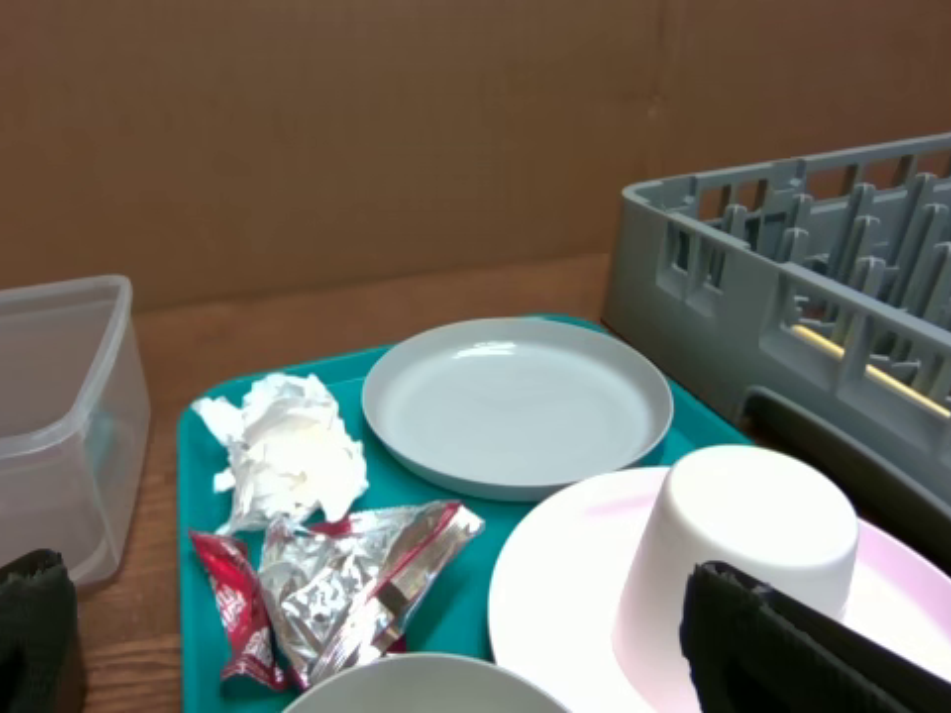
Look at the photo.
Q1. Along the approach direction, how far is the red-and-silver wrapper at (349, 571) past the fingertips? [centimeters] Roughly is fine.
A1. roughly 14 centimeters

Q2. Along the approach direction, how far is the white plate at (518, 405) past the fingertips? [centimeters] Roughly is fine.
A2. roughly 29 centimeters

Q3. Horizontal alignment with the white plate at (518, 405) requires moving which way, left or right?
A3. right

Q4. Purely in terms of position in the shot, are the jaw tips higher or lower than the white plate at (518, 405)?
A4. lower

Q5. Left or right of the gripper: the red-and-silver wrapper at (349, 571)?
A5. left

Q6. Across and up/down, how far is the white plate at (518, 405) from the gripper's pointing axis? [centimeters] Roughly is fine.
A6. 9 centimeters right and 14 centimeters down

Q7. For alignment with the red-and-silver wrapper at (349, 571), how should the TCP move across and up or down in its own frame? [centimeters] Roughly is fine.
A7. 1 centimeter left; 13 centimeters down

